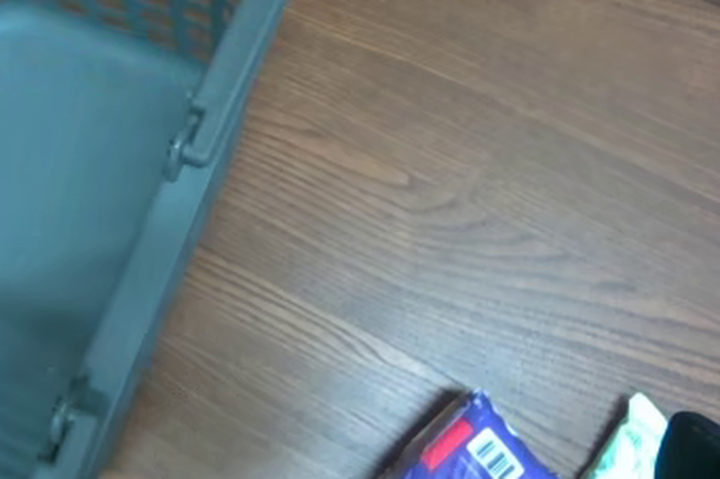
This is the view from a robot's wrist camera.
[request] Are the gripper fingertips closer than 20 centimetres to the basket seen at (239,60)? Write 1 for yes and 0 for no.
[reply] 1
